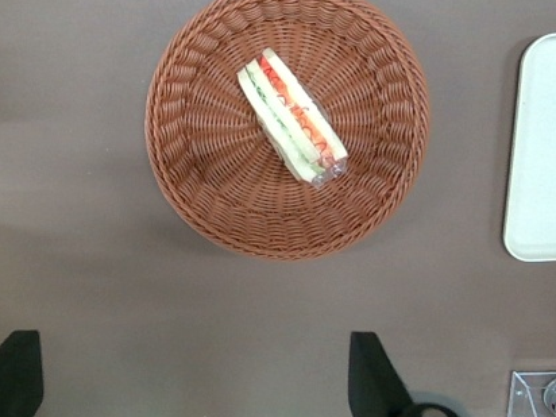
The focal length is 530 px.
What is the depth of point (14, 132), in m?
0.596
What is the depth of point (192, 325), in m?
0.655
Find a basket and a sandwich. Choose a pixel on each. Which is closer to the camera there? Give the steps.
Basket: pixel (195, 178), depth ≈ 58.9 cm
Sandwich: pixel (290, 118), depth ≈ 49.8 cm
Depths: 49.8 < 58.9
Closer: sandwich
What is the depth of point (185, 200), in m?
0.567
